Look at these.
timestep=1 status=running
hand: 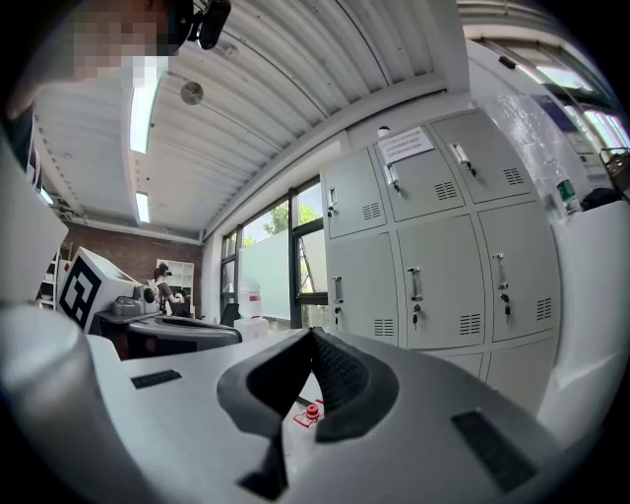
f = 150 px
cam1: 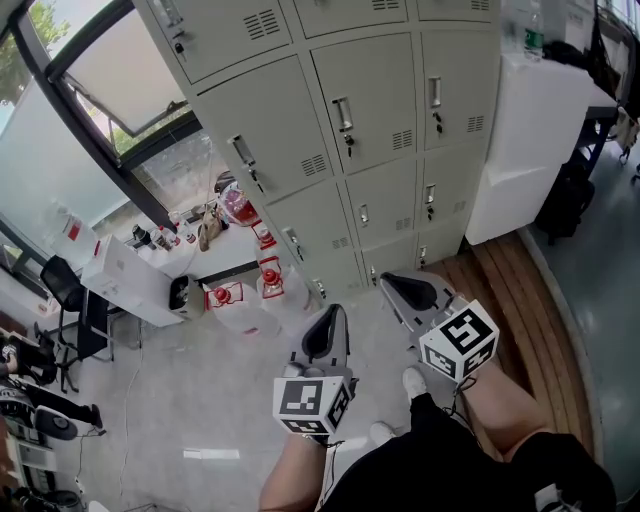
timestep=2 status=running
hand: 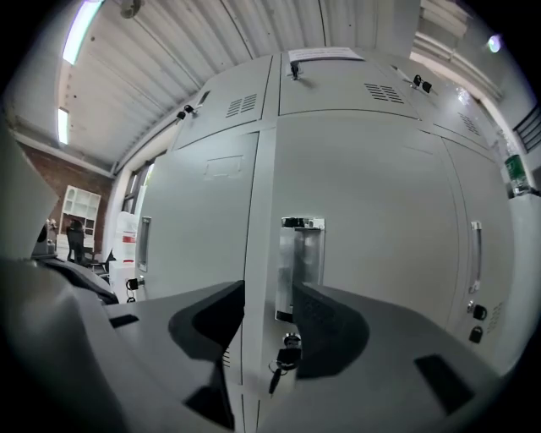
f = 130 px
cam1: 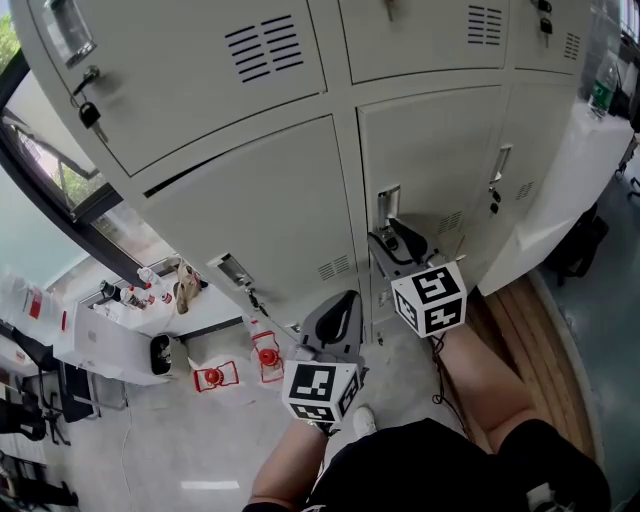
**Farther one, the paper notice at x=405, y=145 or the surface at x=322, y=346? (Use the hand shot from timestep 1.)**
paper notice at x=405, y=145

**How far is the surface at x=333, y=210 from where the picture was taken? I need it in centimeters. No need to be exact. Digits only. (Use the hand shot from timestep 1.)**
68

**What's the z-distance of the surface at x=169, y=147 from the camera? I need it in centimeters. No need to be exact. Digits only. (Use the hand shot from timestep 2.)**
28

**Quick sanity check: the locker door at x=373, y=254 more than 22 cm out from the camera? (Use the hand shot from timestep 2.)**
no

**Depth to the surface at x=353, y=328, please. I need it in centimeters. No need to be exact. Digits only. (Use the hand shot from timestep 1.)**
53

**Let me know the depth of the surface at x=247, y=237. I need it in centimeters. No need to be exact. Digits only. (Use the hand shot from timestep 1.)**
286

